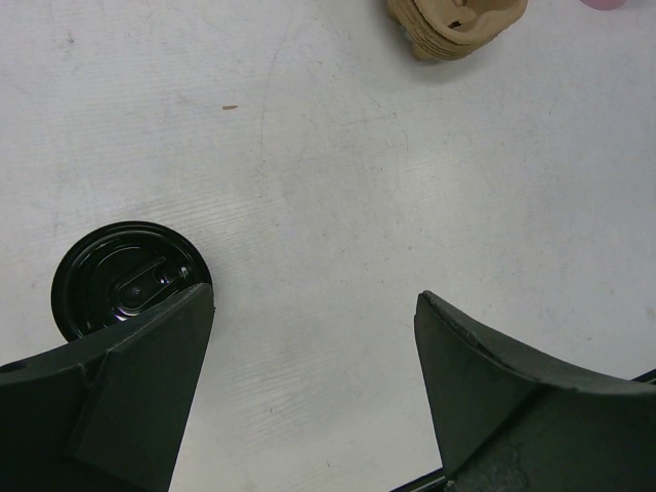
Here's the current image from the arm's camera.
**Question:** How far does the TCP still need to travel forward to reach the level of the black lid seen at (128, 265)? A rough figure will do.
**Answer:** 7 centimeters.

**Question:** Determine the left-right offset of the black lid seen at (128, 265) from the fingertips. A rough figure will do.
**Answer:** Left 12 centimeters.

